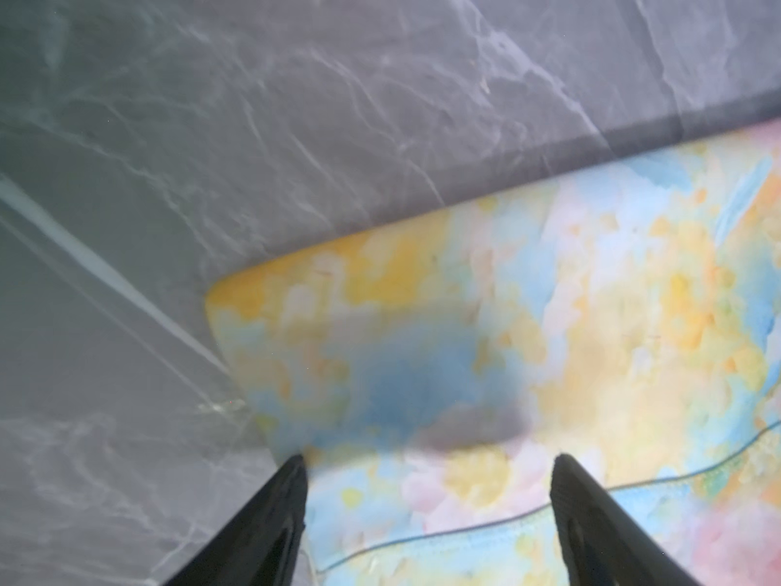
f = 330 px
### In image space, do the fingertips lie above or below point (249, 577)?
Above.

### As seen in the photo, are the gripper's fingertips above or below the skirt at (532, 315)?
Below.

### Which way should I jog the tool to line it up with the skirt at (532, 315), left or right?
Right.

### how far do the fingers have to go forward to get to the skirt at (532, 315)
2.6cm.

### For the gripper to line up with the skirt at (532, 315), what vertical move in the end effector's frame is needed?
3.4cm up.

